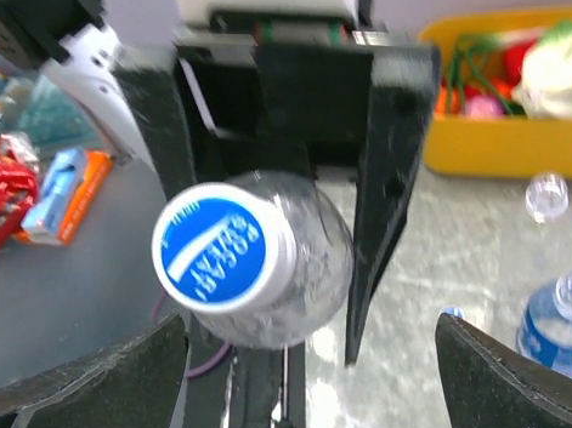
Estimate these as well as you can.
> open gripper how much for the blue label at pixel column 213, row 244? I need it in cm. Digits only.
2.4
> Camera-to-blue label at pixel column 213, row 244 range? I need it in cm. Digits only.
10.9
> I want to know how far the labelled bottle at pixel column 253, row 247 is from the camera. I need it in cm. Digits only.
10.8
